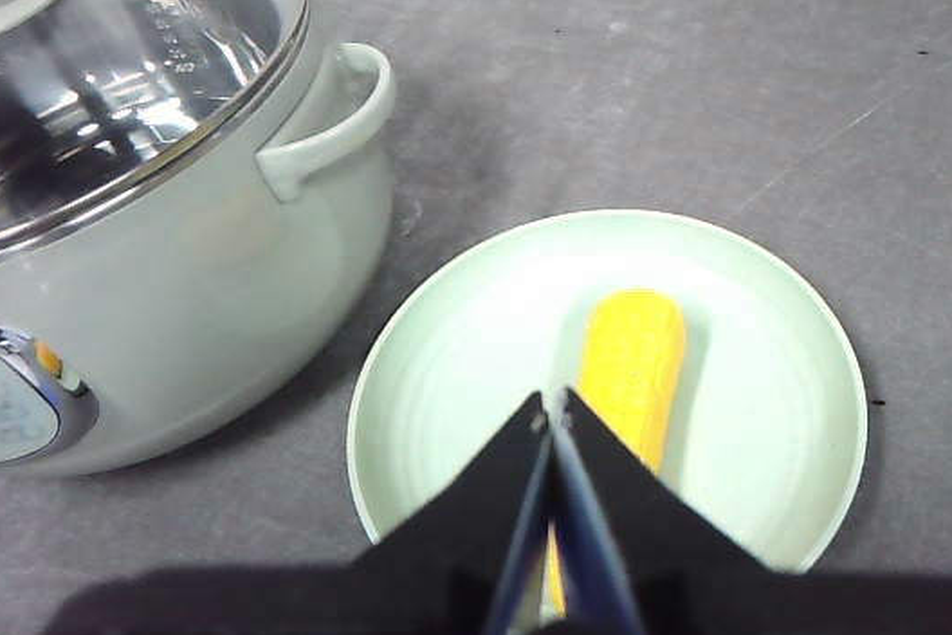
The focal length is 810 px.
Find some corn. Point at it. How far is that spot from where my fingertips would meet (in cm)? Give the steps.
Where the fingertips would meet: pixel (553, 410), depth ≈ 13.4 cm
Corn: pixel (633, 367), depth ≈ 30.6 cm
Forward = object depth - fingertip depth = 30.6 - 13.4 = 17.2 cm
Right of the fingertips ≈ 3.0 cm
Down from the fingertips ≈ 1.7 cm
Total distance = √(forward² + right² + down²) = √(17.2² + 3.0² + 1.7²) = 17.5 cm
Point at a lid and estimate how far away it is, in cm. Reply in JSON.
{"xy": [109, 60], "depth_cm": 41.9}
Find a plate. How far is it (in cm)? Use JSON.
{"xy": [451, 367], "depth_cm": 36.2}
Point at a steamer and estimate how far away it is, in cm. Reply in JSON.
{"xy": [199, 276], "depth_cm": 29.3}
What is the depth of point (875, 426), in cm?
32.1
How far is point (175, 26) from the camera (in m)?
0.419
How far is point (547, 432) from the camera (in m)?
0.112
